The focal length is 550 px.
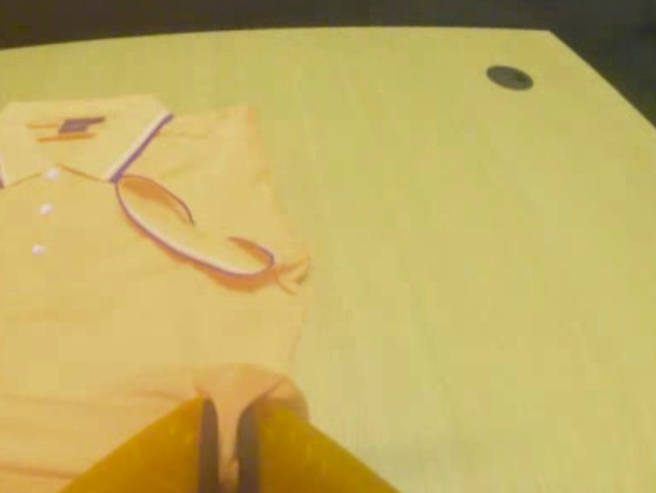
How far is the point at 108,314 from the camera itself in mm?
314

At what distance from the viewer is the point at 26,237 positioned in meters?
0.350

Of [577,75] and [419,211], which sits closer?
[419,211]

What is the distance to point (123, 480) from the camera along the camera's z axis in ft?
0.334

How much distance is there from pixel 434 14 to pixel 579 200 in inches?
14.04

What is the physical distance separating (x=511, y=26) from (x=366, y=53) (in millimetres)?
234

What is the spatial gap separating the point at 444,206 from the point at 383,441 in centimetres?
21.1

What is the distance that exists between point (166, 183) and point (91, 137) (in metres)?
0.107

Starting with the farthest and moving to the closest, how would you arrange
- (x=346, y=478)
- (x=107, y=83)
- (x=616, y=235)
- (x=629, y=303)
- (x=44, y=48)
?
(x=44, y=48) > (x=107, y=83) > (x=616, y=235) > (x=629, y=303) > (x=346, y=478)

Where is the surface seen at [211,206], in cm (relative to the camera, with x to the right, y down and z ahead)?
(-8.1, -3.1, 36.9)

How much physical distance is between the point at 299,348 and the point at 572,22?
627mm

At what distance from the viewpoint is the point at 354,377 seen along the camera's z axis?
30.8cm

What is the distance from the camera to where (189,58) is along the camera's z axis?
557 mm

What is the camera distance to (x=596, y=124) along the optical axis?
51.1 centimetres

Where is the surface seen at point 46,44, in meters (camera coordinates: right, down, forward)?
(-0.349, -0.284, 0.566)

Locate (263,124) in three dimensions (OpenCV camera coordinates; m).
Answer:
(-0.056, -0.125, 0.473)

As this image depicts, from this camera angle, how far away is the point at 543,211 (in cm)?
41.6

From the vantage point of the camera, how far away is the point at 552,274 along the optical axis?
372 millimetres

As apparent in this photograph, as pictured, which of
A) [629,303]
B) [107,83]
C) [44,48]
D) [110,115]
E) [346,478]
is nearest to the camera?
[346,478]

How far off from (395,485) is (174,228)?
0.759 feet

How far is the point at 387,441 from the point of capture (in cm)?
28.2

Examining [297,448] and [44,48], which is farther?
[44,48]

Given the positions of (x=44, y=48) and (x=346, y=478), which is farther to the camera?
(x=44, y=48)
